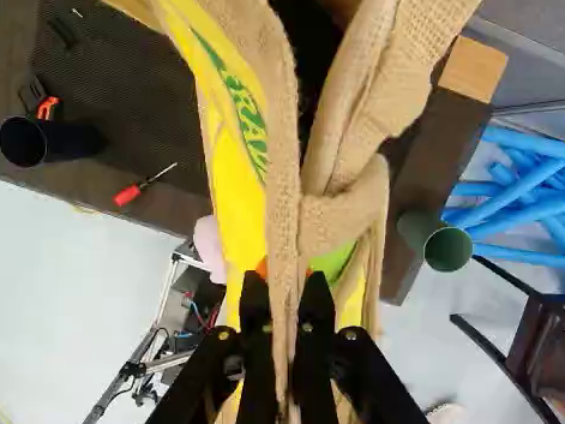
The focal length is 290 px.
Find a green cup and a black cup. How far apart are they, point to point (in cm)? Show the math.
Green cup: at (444, 245), depth ≈ 54.8 cm
Black cup: at (30, 141), depth ≈ 50.7 cm
Difference in the image plane ≈ 78.2 cm
Depth difference = 54.8 - 50.7 = 4.1 cm
Distance = sqrt(difference in the image plane^2 + depth difference^2) = sqrt(78.2^2 + 4.1^2) = 78.3 cm
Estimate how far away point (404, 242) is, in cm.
66.6
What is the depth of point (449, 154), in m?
0.62
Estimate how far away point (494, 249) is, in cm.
114.0
